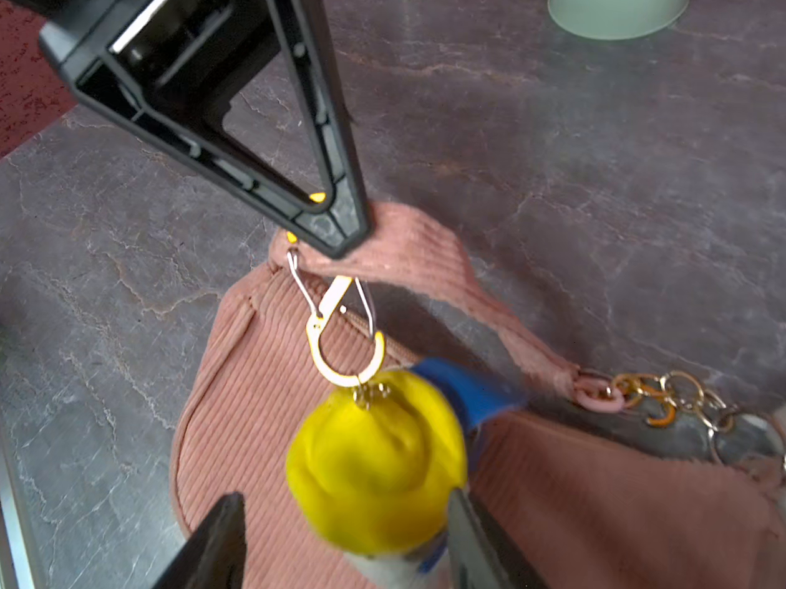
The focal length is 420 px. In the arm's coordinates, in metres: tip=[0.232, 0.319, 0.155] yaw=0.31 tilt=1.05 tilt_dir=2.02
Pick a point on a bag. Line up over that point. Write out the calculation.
Bag: at (654, 542)
Spot straight below the gripper: (409, 545)
Offset right in the picture ~ 0.100 m
Offset up in the picture ~ 0.001 m
Picture right, in the arm's axes = (cos(yaw), sin(yaw)) = (cos(0.31), sin(0.31)) = (0.952, 0.305)
Picture up, in the arm's axes = (-sin(yaw), cos(yaw)) = (-0.305, 0.952)
Move = offset right * picture right + offset up * picture up = 0.100 * (0.952, 0.305) + 0.001 * (-0.305, 0.952) = (0.095, 0.031) m
Goal = tip + move = (0.232, 0.319) + (0.095, 0.031) = (0.327, 0.350) m
Distance to move = sqrt(0.095**2 + 0.031**2) = 0.100 m
Lined up already (within 0.02 m)? 0.100 >= 0.02, so no
